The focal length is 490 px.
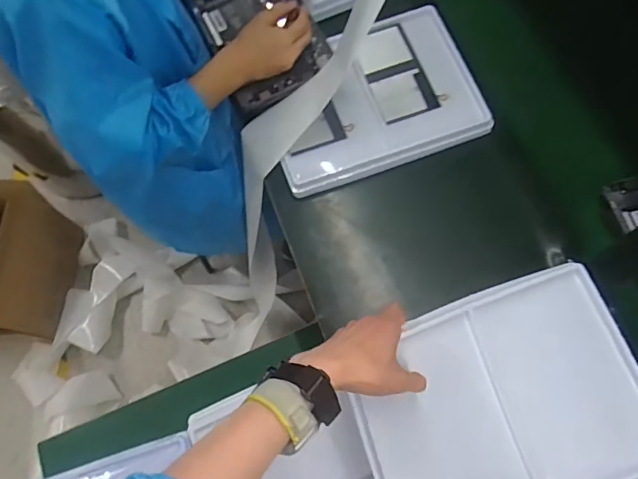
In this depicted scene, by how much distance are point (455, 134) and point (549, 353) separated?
0.359m

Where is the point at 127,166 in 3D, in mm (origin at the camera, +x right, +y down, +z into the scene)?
(-278, -106, 719)

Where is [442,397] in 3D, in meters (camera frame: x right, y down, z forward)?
(0.139, 0.177, 0.540)

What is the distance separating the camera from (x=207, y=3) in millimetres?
831

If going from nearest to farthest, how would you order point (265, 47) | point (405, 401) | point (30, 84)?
point (405, 401) → point (30, 84) → point (265, 47)

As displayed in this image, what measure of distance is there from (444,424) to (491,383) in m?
0.075

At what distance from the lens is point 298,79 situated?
76.8 centimetres

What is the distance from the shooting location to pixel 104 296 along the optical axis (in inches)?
56.49

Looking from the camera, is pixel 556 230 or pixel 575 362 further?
pixel 556 230

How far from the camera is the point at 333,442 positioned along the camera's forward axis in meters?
0.687

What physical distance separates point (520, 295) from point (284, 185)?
38.0 centimetres

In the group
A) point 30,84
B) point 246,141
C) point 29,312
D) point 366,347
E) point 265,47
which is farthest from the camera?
point 29,312

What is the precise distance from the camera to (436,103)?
0.774 meters

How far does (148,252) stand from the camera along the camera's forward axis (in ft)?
4.756

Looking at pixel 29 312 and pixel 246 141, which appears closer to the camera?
pixel 246 141

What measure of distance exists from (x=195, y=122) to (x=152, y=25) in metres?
0.136

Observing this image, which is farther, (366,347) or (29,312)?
(29,312)

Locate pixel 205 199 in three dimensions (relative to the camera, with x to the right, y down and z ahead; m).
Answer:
(-0.213, -0.074, 0.932)

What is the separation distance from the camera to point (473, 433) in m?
0.544

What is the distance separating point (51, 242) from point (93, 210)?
0.841 feet

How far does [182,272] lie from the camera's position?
1494mm

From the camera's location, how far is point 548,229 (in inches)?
28.22

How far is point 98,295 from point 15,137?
1.545ft
